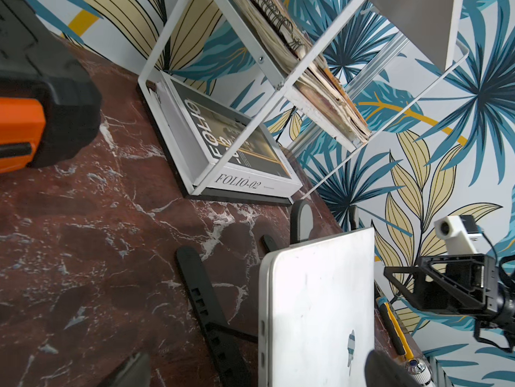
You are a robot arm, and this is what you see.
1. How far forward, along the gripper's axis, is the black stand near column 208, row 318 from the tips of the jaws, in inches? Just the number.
4.3
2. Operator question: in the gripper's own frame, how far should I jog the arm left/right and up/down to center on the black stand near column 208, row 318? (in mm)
45 to the left, then 96 down
